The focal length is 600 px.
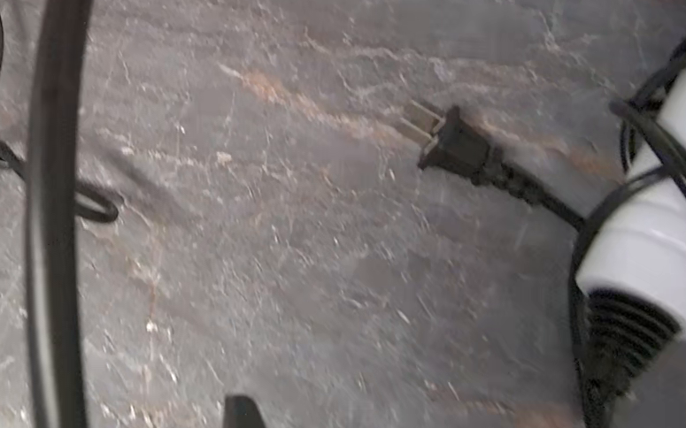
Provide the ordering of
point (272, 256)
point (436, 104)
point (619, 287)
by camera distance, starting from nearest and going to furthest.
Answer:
point (619, 287) → point (272, 256) → point (436, 104)

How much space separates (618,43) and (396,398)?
17.6 cm

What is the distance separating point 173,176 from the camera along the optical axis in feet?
0.894

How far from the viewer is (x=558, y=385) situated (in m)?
0.269

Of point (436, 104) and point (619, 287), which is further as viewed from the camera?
point (436, 104)

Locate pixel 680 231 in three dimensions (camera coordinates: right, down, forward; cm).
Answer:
(9.9, 0.2, 23.9)

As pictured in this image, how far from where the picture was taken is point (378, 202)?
0.280 meters

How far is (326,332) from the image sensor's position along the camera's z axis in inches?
10.35

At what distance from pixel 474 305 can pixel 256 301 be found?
8.5cm

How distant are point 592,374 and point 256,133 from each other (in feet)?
0.478

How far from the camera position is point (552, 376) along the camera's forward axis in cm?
27.0

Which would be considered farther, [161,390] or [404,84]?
[404,84]

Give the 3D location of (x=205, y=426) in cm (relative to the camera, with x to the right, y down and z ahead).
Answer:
(-5.6, 7.9, 24.7)

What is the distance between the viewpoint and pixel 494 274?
27.8 centimetres

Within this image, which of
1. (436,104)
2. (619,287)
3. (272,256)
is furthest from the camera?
(436,104)

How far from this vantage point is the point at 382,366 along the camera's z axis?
0.861 feet

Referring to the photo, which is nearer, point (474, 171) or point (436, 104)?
point (474, 171)

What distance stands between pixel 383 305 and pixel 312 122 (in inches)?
3.17

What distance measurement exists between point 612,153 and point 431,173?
7.1 centimetres

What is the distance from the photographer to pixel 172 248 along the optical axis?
0.865 feet

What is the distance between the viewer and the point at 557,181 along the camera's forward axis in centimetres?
29.1

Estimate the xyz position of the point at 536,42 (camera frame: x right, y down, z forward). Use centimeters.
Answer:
(8.2, -7.5, 30.9)

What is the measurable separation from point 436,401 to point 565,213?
0.286 ft
